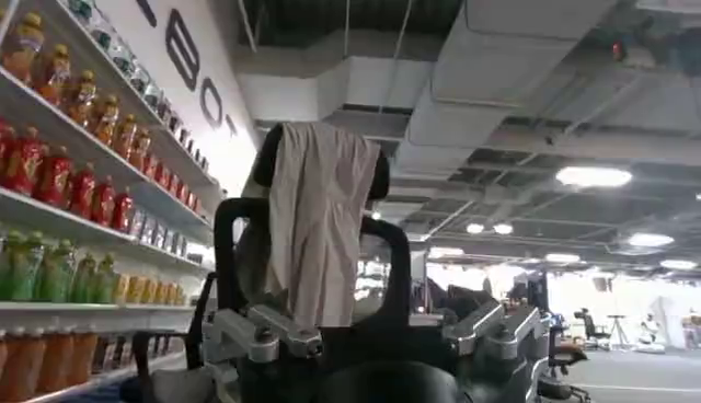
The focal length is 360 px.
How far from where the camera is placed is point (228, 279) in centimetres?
56.9

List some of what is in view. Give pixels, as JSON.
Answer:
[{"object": "black chair", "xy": [380, 311]}, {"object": "beige cloth", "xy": [319, 219]}]
